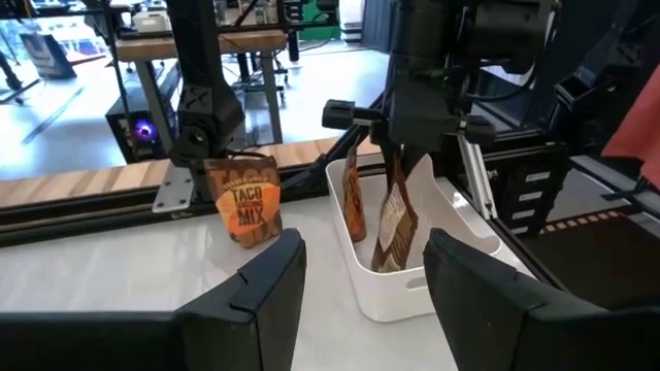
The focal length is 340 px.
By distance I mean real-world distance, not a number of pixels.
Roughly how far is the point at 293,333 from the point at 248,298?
0.030 m

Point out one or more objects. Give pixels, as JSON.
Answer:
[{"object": "packet", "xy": [392, 229]}]

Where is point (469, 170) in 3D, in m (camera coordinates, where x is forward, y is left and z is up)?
(0.469, -0.192, 0.026)

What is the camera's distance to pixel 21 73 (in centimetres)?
302.7

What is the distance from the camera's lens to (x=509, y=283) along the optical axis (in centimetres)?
6.8

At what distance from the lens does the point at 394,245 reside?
30.1cm

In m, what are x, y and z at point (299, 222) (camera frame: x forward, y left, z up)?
(0.450, 0.045, -0.045)

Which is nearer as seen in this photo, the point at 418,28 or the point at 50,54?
the point at 418,28

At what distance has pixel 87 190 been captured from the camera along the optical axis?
53.0 cm

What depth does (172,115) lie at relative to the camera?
1.701 metres

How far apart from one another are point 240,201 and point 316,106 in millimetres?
2291

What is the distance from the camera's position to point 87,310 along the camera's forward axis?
1.112ft

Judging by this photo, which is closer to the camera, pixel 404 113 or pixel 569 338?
pixel 569 338

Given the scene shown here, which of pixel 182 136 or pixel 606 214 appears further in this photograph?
pixel 606 214

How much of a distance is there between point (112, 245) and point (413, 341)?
0.376 meters

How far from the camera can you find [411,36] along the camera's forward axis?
28.3 cm

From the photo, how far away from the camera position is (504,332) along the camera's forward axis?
64mm

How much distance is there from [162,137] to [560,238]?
1.908 meters
